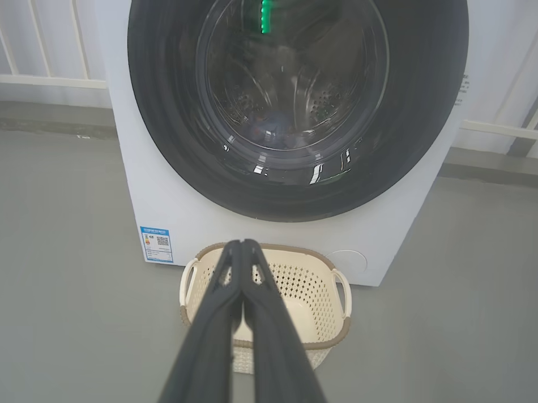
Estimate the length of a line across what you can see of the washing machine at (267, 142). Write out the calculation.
Actual size ≈ 54.6 cm
Edges: (119, 142), (451, 142)
Apparent size = 451 - 119 = 332 px
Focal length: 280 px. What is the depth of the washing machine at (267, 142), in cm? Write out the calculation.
Depth = focal length * actual size / apparent size = 280 * 54.6 / 332 = 46.0 cm
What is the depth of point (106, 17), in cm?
37.2
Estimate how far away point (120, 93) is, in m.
0.430
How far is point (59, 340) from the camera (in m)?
0.489
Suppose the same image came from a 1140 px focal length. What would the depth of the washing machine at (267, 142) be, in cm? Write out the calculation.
Depth = focal length * actual size / apparent size = 1140 * 54.6 / 332 = 187.5 cm
